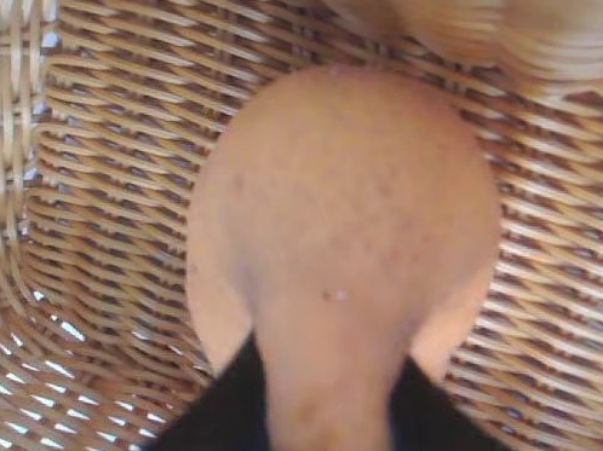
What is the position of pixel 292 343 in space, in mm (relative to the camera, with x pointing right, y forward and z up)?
(-1, 88, -17)

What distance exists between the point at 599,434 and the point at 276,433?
0.397 feet

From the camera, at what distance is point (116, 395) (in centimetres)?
20.0

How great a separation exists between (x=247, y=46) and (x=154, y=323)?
91 mm

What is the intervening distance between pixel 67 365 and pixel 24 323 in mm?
20

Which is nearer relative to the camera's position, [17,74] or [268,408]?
[268,408]

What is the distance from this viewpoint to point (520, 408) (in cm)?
17.1

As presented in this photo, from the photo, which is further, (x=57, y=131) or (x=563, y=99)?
(x=57, y=131)

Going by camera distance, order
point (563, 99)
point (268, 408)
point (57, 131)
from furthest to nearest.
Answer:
1. point (57, 131)
2. point (563, 99)
3. point (268, 408)

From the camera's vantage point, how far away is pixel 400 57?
0.515ft

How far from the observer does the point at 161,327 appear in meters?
0.199

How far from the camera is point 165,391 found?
20.3cm

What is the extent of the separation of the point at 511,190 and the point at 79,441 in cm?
14.1

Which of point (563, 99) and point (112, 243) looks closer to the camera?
point (563, 99)

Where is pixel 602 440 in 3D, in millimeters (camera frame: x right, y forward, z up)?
(80, 167, -57)

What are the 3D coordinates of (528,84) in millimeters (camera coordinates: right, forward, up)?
(53, 141, 33)

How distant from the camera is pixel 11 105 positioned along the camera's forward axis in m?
0.186

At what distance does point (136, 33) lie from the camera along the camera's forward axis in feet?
0.579

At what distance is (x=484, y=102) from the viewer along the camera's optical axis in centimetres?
15.4

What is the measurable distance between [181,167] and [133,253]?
0.107 ft

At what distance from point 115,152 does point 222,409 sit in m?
0.122

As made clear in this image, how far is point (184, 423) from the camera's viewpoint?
0.266 feet

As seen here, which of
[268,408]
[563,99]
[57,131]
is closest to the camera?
[268,408]
